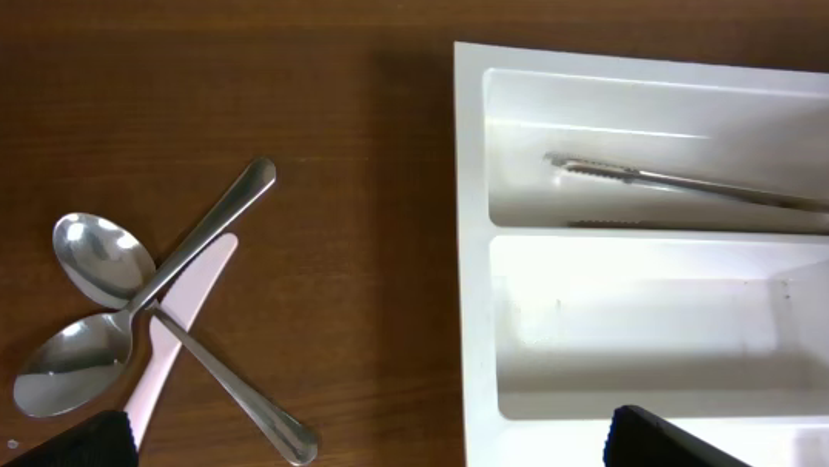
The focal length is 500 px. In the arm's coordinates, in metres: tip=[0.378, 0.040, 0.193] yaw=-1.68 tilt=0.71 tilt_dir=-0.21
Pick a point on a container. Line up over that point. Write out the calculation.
Container: at (473, 288)
Going straight down, the gripper lands at: (339, 401)
Gap right in the image: about 0.067 m
Gap up in the image: about 0.060 m
Image right, in the arm's axes = (cos(yaw), sin(yaw)) = (cos(-1.68), sin(-1.68)) = (-0.109, -0.994)
Image up, in the arm's axes = (-sin(yaw), cos(yaw)) = (0.994, -0.109)
Move = gap right * image right + gap up * image up = 0.067 * (-0.109, -0.994) + 0.060 * (0.994, -0.109) = (0.052, -0.073) m
New position = tip + move = (0.378, 0.040) + (0.052, -0.073) = (0.430, -0.033) m
Distance to move = sqrt(0.052^2 + (-0.073)^2) = 0.090 m
Lined up before the move (within 0.02 m)? 0.090 >= 0.02, so no
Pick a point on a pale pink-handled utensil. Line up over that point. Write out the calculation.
Pale pink-handled utensil: at (198, 282)
Going straight down, the gripper lands at: (339, 401)
Gap right in the image: about -0.085 m
Gap up in the image: about 0.067 m
Image right, in the arm's axes = (cos(yaw), sin(yaw)) = (cos(-1.68), sin(-1.68)) = (-0.109, -0.994)
Image up, in the arm's axes = (-sin(yaw), cos(yaw)) = (0.994, -0.109)
Move = gap right * image right + gap up * image up = -0.085 * (-0.109, -0.994) + 0.067 * (0.994, -0.109) = (0.076, 0.077) m
New position = tip + move = (0.378, 0.040) + (0.076, 0.077) = (0.454, 0.117) m
Distance to move = sqrt(0.076^2 + 0.077^2) = 0.108 m
Lined up before the move (within 0.02 m)? 0.108 >= 0.02, so no
